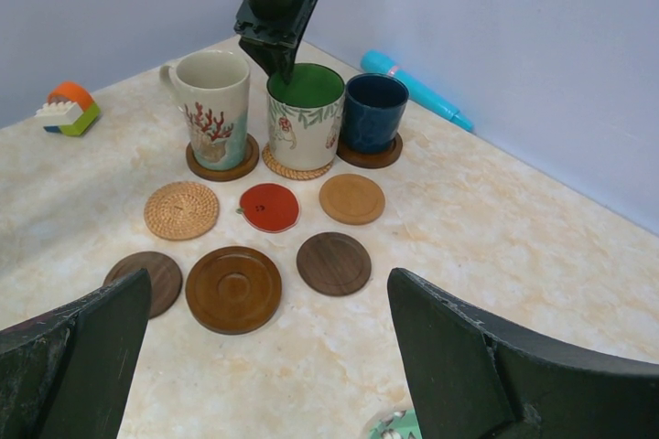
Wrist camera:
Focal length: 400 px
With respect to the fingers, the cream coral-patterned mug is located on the left.
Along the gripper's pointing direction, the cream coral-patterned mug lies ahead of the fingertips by 332 mm.
